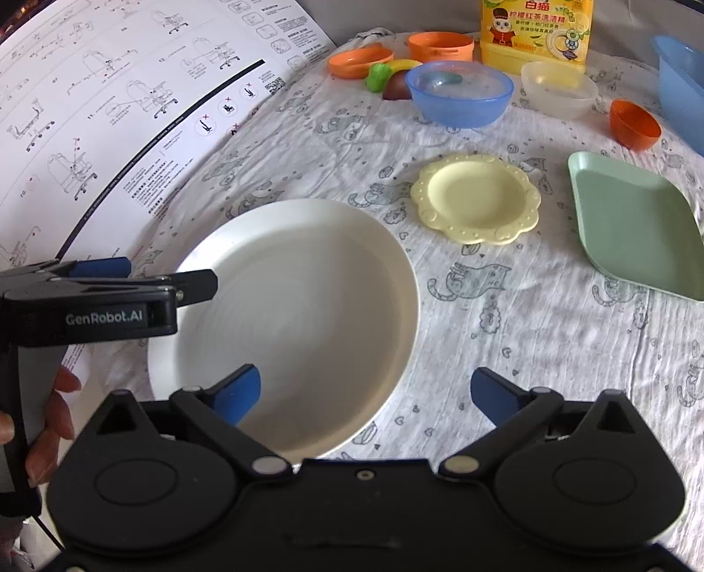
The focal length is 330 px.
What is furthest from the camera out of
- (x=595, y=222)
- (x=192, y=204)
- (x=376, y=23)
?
(x=376, y=23)

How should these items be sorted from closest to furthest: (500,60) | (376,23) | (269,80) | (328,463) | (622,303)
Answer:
(328,463), (622,303), (500,60), (269,80), (376,23)

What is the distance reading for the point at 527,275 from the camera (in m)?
0.195

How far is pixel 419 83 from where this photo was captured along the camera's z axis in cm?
27.9

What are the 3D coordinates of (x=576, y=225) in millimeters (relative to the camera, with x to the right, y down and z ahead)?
(162, -50, 208)

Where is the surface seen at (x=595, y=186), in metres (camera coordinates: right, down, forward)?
(0.202, -0.091, 0.223)

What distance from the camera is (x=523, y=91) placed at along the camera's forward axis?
1.021ft

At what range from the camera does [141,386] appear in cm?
20.1

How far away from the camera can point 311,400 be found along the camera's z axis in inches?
6.71

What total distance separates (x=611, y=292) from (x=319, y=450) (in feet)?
0.677

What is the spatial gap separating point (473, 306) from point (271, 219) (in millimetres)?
160

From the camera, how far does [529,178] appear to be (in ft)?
0.776

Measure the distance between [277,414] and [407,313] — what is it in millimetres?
92

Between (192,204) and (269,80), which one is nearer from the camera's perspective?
(192,204)

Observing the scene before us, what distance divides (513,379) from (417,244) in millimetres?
110

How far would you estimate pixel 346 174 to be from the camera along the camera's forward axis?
273 millimetres

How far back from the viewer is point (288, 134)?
0.332 meters

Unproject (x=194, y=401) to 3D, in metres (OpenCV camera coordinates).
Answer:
(-0.046, 0.030, 0.077)

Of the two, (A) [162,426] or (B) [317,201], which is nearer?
(A) [162,426]

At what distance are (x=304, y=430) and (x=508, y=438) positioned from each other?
12.3 centimetres

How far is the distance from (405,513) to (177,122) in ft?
1.592

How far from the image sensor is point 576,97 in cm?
28.7
